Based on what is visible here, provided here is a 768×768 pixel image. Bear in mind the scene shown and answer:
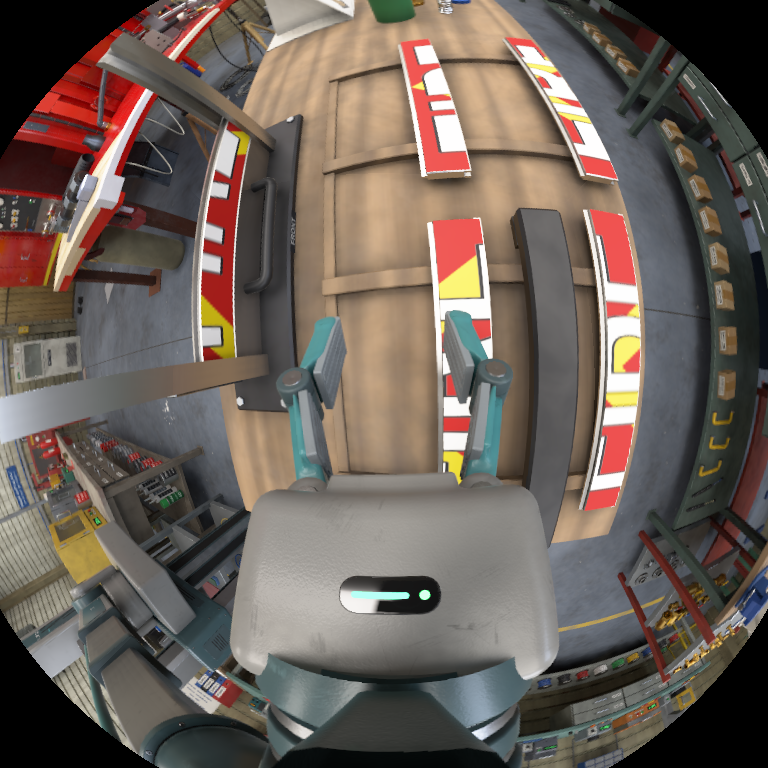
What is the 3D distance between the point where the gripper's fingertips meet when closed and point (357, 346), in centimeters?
11.4

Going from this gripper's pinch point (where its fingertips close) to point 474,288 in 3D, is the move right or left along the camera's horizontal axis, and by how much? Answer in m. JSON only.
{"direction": "right", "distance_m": 0.065}

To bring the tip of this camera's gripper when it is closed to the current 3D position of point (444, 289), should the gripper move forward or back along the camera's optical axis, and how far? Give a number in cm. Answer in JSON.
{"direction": "forward", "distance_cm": 6.1}

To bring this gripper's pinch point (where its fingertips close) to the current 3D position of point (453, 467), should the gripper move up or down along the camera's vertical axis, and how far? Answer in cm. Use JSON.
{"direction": "down", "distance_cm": 9.1}

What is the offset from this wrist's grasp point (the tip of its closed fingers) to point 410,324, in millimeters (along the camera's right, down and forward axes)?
(18, -32, 94)

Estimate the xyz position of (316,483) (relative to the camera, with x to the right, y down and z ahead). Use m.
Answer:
(-0.019, 0.028, 0.071)

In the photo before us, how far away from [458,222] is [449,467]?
0.668ft

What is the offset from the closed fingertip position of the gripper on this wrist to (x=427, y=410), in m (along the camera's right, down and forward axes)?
(0.034, 0.043, 0.102)

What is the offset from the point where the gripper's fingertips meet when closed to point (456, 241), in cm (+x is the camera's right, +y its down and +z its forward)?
(5.2, -9.3, 5.2)

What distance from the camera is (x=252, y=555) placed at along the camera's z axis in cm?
4.5

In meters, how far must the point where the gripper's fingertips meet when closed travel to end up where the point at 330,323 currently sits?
0.034

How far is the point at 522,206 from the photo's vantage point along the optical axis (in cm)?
18.4

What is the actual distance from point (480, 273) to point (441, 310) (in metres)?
0.043

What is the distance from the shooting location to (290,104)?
21.4 centimetres

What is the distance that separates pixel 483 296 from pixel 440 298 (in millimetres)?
34

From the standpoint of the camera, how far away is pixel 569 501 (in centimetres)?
21.2

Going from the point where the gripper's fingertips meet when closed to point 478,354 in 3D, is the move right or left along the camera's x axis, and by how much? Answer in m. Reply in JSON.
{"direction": "right", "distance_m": 0.034}

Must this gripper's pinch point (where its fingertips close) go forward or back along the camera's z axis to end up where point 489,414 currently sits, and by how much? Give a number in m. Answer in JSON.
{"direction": "back", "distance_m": 0.050}

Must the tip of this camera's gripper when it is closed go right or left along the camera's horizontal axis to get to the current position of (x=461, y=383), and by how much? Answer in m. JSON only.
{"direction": "right", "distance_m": 0.028}

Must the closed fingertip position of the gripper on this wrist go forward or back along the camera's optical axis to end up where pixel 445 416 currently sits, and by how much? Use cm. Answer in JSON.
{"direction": "forward", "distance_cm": 7.6}
